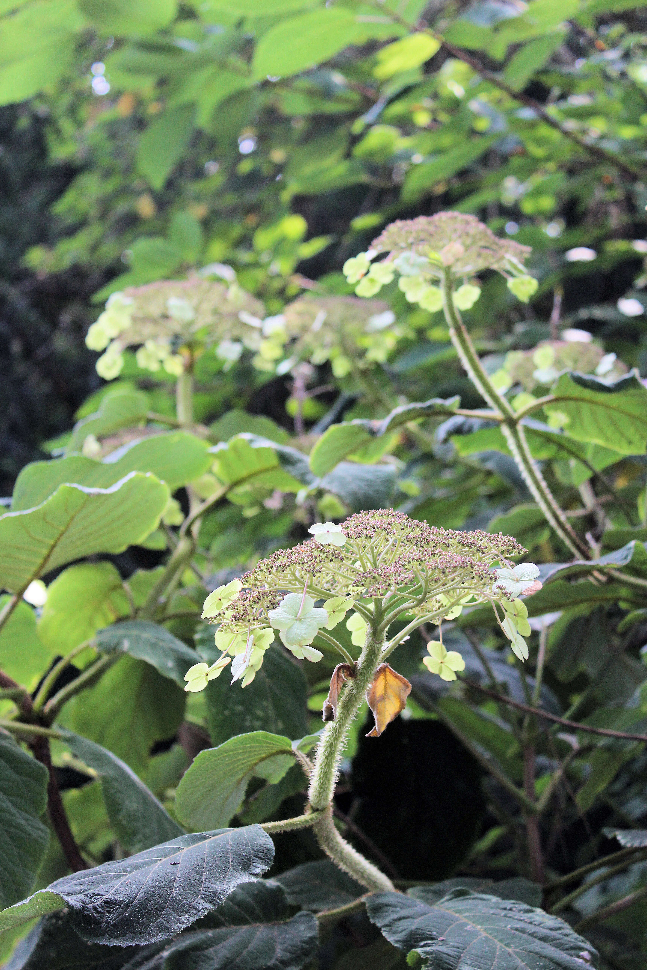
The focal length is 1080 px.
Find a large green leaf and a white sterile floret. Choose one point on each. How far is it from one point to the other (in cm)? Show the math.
Large green leaf: at (109, 470), depth ≈ 75.0 cm
White sterile floret: at (298, 620), depth ≈ 50.8 cm
Gap across the image ≈ 15.6 cm
Depth gap = 75.0 - 50.8 = 24.2 cm
Distance = √(gap across the image² + depth gap²) = √(15.6² + 24.2²) = 28.8 cm
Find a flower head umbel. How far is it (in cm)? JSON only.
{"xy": [362, 587], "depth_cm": 51.6}
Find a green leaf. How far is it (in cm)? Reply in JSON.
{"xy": [125, 797], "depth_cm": 65.8}
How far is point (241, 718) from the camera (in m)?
0.686
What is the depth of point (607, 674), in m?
0.915
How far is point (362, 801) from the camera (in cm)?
87.2
